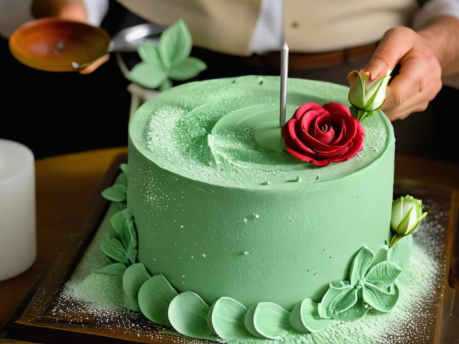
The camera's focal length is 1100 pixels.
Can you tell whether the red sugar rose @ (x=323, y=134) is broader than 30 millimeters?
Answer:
yes
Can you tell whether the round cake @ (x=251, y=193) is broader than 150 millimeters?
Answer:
yes
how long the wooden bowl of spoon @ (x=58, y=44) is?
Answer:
approximately 92 millimeters
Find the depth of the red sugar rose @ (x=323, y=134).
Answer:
approximately 829 millimeters
